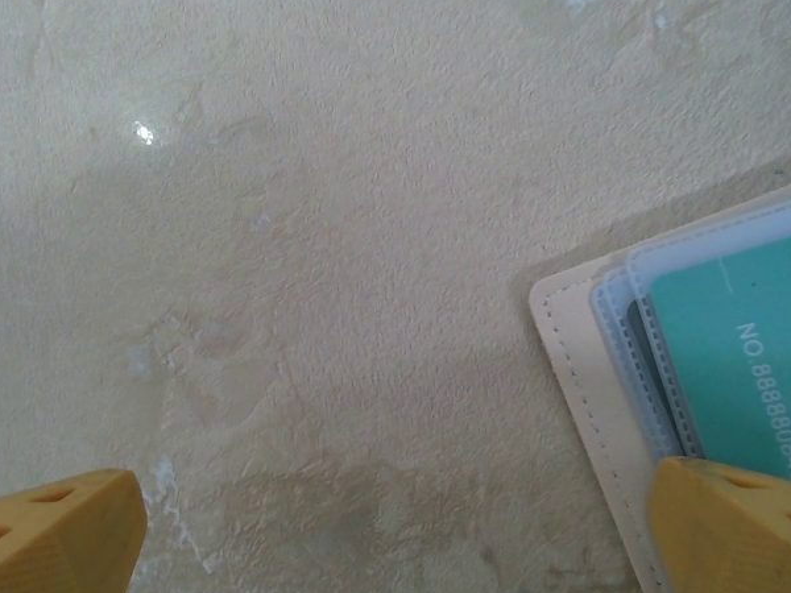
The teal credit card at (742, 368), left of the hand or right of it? My answer: right.
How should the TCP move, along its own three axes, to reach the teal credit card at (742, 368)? It's 2.4 inches to the right, 0.9 inches up and 0.2 inches forward in the gripper's frame.
